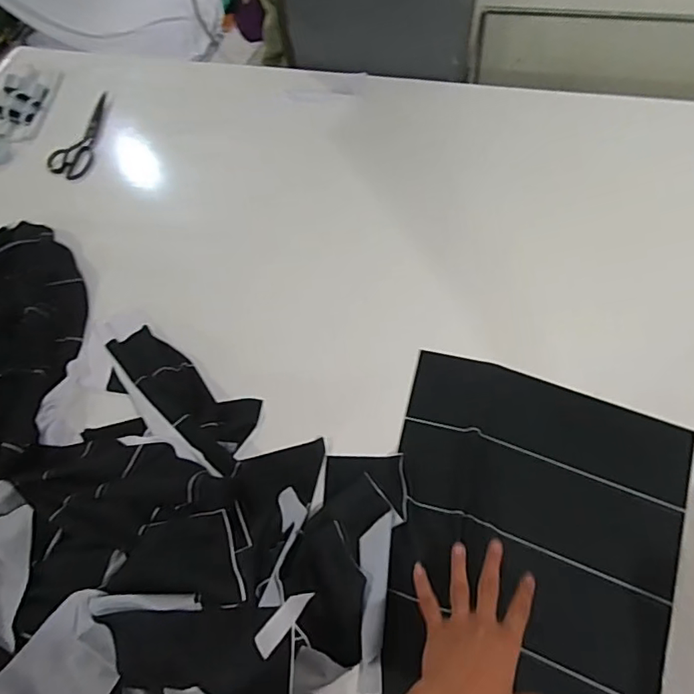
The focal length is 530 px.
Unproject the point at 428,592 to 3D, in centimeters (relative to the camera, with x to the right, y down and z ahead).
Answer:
(8.2, 24.5, 53.2)

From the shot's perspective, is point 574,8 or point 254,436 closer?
point 254,436

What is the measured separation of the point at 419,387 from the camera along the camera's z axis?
0.687 meters

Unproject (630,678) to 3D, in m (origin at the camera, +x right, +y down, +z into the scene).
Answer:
(0.281, 0.328, 0.524)

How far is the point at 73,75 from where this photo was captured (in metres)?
1.115

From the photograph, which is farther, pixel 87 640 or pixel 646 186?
pixel 646 186

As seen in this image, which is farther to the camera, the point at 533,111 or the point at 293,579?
the point at 533,111

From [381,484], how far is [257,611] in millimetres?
188

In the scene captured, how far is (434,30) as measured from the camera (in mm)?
919

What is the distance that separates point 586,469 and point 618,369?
0.153 meters

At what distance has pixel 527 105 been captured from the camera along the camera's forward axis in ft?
3.357

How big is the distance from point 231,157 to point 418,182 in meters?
0.375

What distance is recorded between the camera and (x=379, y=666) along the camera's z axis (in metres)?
0.543

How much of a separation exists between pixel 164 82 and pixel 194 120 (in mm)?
111

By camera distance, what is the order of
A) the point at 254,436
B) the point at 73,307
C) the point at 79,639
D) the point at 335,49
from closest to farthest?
1. the point at 79,639
2. the point at 254,436
3. the point at 73,307
4. the point at 335,49

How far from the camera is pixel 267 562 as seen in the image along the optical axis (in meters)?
0.570

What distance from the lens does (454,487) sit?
61.4 centimetres

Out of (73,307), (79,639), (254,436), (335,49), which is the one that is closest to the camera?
(79,639)

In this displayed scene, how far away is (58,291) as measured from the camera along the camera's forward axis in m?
0.796

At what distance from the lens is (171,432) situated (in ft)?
2.118

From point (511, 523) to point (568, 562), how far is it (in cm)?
7.0

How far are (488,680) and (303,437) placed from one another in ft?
1.083

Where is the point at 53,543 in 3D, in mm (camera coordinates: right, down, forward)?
(-322, 216, 592)
